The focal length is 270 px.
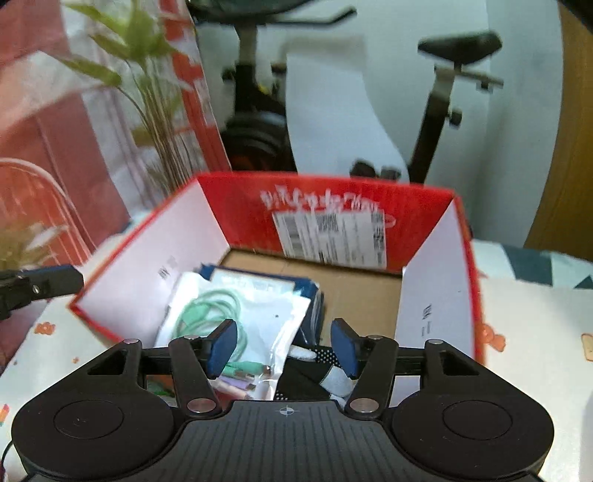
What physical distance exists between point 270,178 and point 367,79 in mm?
847

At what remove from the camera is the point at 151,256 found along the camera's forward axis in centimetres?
27.5

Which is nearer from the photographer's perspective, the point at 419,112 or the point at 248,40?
the point at 248,40

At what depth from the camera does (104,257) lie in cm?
46.5

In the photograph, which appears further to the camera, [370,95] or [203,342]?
[370,95]

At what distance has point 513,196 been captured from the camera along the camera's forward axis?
22.68 inches

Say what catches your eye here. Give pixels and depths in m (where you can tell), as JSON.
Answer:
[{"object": "blue flat packet", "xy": [308, 293], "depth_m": 0.268}, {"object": "green cable", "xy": [237, 315]}]

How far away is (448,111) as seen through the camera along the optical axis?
0.587 m

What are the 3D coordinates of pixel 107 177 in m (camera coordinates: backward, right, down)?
(-0.483, -0.372, -0.173)

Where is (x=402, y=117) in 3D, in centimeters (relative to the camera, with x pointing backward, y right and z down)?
(-86.6, 44.6, -52.8)

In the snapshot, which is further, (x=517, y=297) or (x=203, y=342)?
(x=517, y=297)

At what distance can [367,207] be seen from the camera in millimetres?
273

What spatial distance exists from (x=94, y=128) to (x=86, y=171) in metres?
0.091

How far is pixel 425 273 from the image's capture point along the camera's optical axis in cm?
23.9

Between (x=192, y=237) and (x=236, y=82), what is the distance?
68.8 cm

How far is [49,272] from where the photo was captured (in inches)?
5.03

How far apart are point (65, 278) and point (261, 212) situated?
23.5 centimetres

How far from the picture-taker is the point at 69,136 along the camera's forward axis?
368 millimetres
